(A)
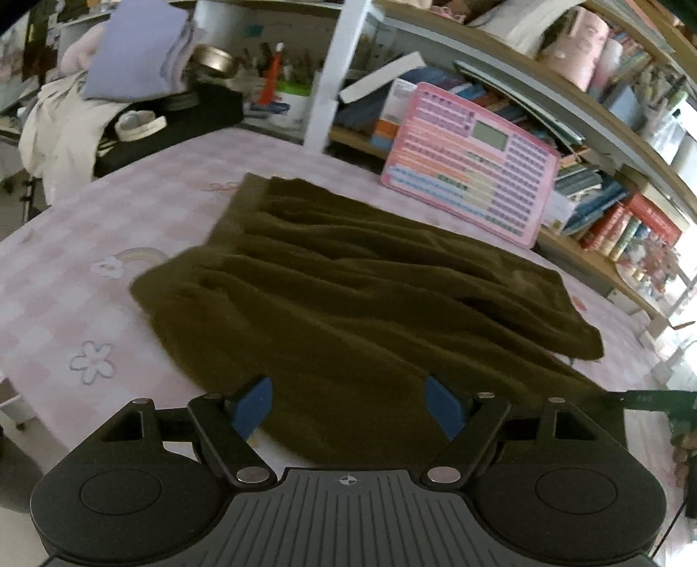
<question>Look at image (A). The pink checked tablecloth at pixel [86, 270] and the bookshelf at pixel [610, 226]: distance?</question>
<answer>Taking depth into account, the pink checked tablecloth at pixel [86, 270] and the bookshelf at pixel [610, 226] are 89.3 centimetres apart.</answer>
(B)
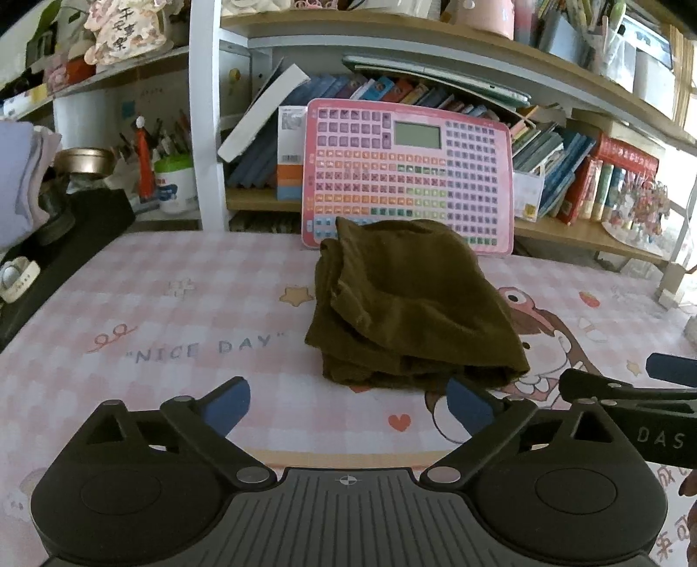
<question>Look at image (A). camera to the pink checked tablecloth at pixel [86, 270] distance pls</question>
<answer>The range from the camera to the pink checked tablecloth at pixel [86, 270] is 22.7 centimetres.</answer>
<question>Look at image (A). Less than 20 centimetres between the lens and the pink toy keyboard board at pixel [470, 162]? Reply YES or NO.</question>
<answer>NO</answer>
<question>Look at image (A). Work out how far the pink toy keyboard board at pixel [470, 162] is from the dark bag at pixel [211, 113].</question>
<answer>The segment joining the pink toy keyboard board at pixel [470, 162] and the dark bag at pixel [211, 113] has a length of 49.3 centimetres.</answer>
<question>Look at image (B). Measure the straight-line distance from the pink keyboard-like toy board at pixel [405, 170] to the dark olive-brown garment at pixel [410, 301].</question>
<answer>The real-world distance between the pink keyboard-like toy board at pixel [405, 170] and the dark olive-brown garment at pixel [410, 301] is approximately 24.6 centimetres.</answer>
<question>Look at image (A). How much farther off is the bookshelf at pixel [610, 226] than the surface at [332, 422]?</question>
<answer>From the camera, the bookshelf at pixel [610, 226] is more distant than the surface at [332, 422] by 35.0 centimetres.</answer>
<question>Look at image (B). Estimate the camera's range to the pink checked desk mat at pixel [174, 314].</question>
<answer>Looking through the camera, the pink checked desk mat at pixel [174, 314] is about 30.2 centimetres away.</answer>
